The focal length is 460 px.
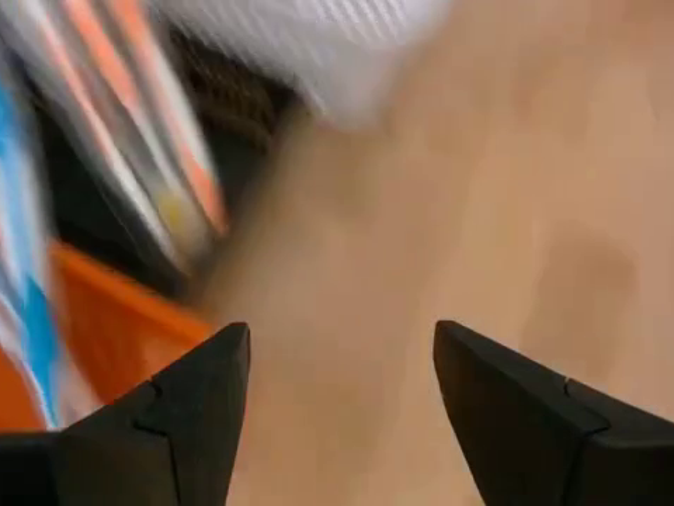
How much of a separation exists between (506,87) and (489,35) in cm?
3.5

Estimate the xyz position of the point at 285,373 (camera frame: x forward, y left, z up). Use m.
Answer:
(0.217, 0.025, -0.058)

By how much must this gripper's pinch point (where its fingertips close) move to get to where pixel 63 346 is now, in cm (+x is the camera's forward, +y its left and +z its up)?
(5.5, 10.5, -1.6)

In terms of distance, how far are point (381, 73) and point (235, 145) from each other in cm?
8.3

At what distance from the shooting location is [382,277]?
233mm

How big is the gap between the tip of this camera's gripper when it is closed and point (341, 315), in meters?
0.117

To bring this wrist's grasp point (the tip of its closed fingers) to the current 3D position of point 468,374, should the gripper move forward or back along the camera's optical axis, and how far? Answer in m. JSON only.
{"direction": "back", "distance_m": 0.020}

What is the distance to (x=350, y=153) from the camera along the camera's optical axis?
9.78 inches

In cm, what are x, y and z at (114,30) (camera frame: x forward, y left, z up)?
(17.6, 9.0, 9.0)

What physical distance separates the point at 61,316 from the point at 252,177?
11.4 cm

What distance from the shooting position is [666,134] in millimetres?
268

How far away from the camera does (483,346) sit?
0.302 feet

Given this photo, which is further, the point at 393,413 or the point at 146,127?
the point at 393,413

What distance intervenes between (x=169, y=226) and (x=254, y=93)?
7.5cm

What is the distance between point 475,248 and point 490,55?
0.384ft

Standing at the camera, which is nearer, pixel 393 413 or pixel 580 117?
pixel 393 413

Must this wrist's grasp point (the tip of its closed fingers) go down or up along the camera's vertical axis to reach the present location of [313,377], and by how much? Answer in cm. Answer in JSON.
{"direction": "down", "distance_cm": 3.9}

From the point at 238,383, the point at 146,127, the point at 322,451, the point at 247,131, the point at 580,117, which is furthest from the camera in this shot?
the point at 580,117

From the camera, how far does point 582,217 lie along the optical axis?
25.1 centimetres

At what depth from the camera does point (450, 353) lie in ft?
0.322

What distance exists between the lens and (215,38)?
7.86 inches

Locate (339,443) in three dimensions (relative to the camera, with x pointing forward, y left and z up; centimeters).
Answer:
(21.1, -0.1, -8.9)

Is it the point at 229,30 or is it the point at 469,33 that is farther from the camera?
the point at 469,33

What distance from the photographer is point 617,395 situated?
0.229m

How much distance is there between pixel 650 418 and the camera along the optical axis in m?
0.066

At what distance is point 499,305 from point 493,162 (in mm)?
78

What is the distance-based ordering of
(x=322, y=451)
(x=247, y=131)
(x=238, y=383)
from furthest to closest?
(x=247, y=131), (x=322, y=451), (x=238, y=383)
